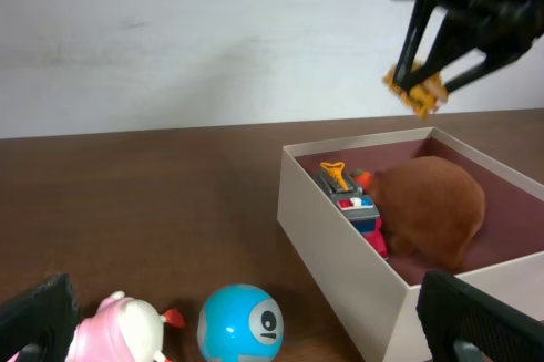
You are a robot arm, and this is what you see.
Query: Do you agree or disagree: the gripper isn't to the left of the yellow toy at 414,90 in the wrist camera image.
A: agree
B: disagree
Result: B: disagree
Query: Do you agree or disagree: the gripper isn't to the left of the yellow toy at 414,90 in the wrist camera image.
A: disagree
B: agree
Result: A: disagree
